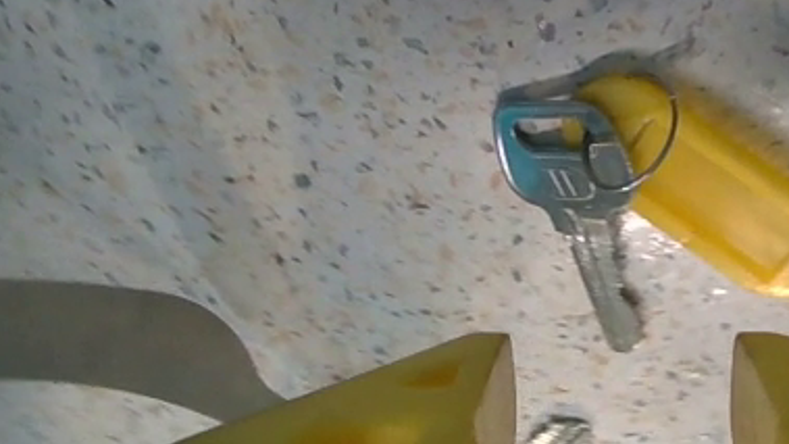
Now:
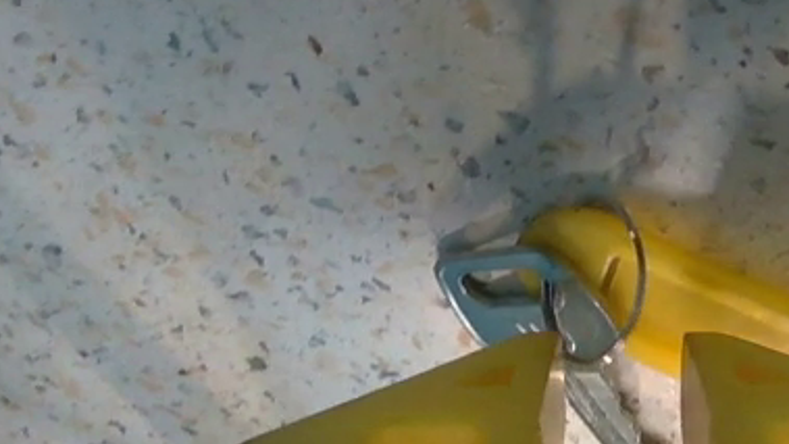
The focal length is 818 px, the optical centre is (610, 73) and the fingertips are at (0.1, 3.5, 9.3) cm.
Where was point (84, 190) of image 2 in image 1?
out of view
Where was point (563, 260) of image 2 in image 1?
[606, 116]
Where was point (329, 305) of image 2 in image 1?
[387, 135]
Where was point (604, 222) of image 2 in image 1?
[649, 89]
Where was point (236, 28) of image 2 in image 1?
out of view
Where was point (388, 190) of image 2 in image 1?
[473, 41]
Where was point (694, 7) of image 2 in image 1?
out of view
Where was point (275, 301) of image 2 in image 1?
[340, 125]
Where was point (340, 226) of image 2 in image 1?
[421, 66]
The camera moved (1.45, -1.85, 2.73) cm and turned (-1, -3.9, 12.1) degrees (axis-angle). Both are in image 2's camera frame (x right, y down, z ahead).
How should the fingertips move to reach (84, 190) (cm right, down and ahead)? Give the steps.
Same point in image 1: out of view, so can't triangulate
Estimated depth: about 11.9 cm
Right of the camera = (x - centre x) * depth / focal length = (84 - 610) * 11.9 / 818 = -7.7 cm
Down from the camera = (y - centre y) * depth / focal length = (190 - 73) * 11.9 / 818 = 1.7 cm
Offset = (right, down, depth) - fingertips = (-7.7, 1.7, 11.9) - (0.1, 3.5, 9.3) = (-7.8, -1.8, 2.6) cm
Is that point where the fingertips would close? no
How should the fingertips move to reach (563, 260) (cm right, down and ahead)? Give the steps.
Same point in image 1: (606, 116)
Lens distortion: small
Corrected for the turn = (606, 116) rotated by (1, 3.9, -12.1) degrees = (669, 96)
Parallax in y = 96 - 260 = -164 px
Pixels from centre = 96 - 73 = 23 px
Depth = (focal length * move down - pixels from centre * move ahead) / parallax = (818 * (-1.85) - 23 * 2.73) / (-164) = (-1513.3 - 62.79) / (-164) = -1576.09 / (-164) = 9.6 cm
Right of the camera = (x - centre x) * depth / focal length = (563 - 610) * 9.6 / 818 = -0.6 cm
Down from the camera = (y - centre y) * depth / focal length = (260 - 73) * 9.6 / 818 = 2.2 cm
Offset = (right, down, depth) - fingertips = (-0.6, 2.2, 9.6) - (0.1, 3.5, 9.3) = (-0.7, -1.3, 0.3) cm
Is that point where the fingertips would close? maybe
